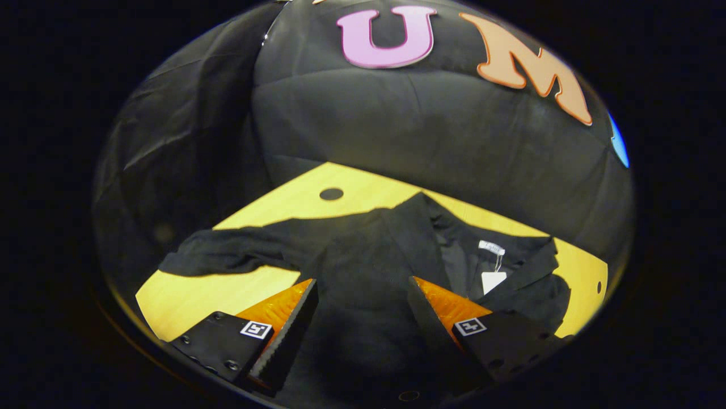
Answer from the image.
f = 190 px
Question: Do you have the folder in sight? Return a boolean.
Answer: False

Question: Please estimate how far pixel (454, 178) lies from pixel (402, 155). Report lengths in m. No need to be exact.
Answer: 0.15 meters

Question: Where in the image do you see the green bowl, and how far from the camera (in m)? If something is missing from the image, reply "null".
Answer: null

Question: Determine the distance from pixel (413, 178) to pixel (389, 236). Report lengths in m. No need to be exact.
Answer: 0.26 meters

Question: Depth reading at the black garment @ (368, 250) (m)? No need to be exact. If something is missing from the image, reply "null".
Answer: 0.26 meters

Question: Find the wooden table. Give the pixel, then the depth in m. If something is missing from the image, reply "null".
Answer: (363, 190), 0.43 meters

